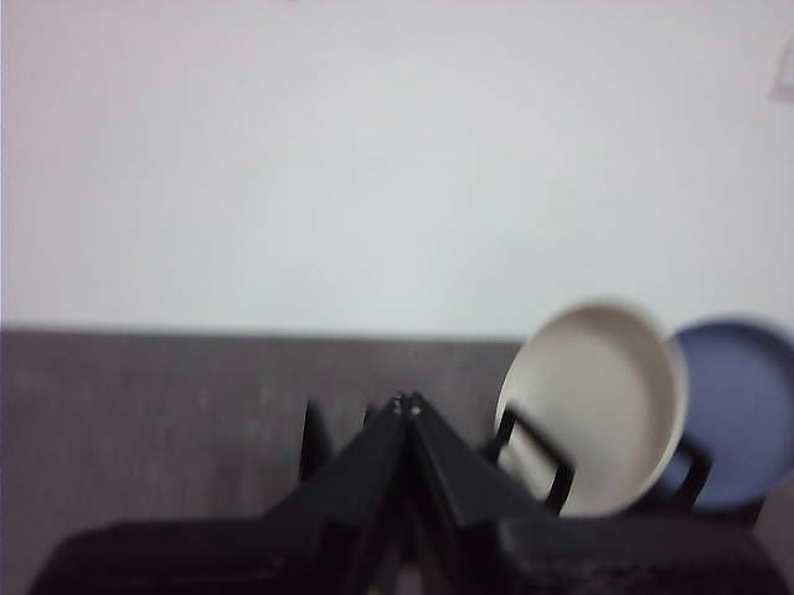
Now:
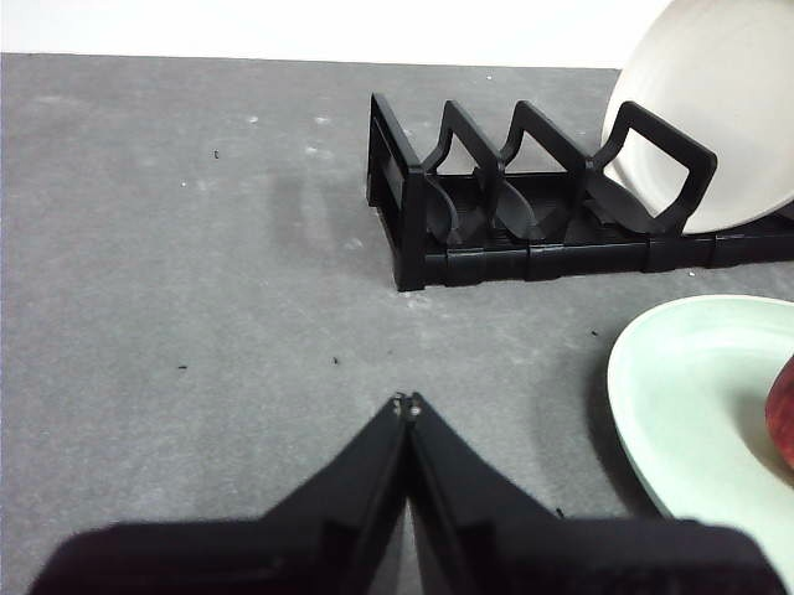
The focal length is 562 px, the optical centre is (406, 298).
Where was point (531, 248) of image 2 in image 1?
hidden
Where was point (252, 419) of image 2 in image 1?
out of view
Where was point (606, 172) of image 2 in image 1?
[499, 456]
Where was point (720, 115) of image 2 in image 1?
[577, 419]
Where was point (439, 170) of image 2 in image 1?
hidden
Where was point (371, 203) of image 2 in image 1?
hidden
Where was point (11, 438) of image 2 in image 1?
out of view
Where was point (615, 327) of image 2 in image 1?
out of view
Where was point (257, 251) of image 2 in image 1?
hidden
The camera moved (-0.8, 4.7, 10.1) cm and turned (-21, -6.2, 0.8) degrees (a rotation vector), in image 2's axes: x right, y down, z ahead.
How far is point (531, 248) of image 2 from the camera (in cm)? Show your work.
Same point in image 1: hidden, so can't triangulate
Depth by eye ≈ 34.3 cm
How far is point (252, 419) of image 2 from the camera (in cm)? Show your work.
Same point in image 1: out of view, so can't triangulate
Depth by eye ≈ 24.9 cm
